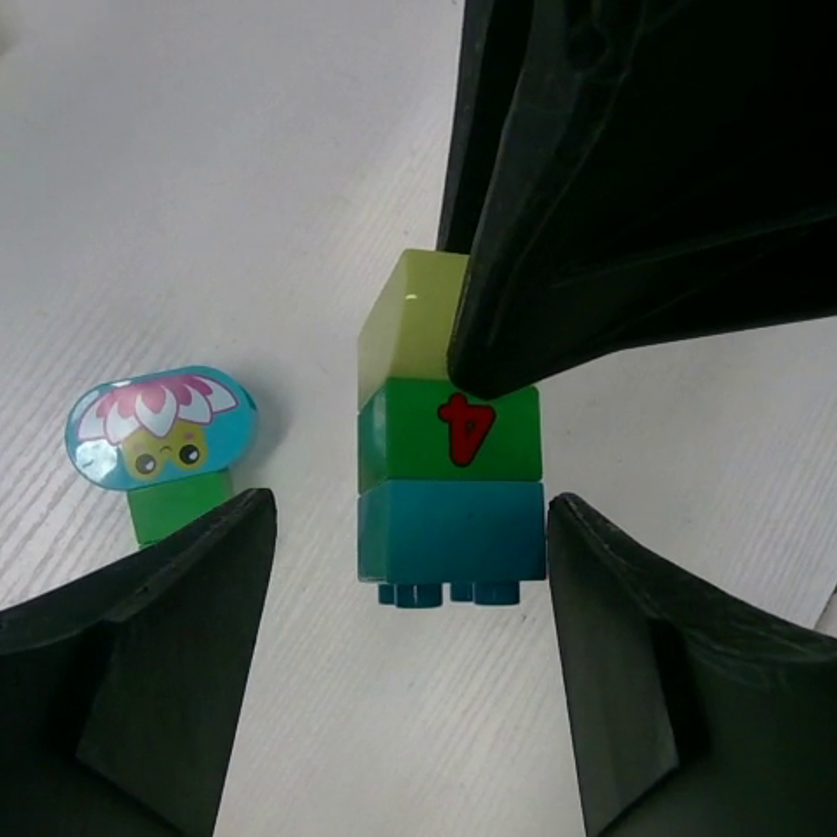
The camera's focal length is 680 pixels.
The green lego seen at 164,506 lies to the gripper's left.
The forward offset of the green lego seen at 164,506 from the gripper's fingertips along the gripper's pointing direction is 5 cm.
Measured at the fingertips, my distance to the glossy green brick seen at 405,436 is 3 cm.
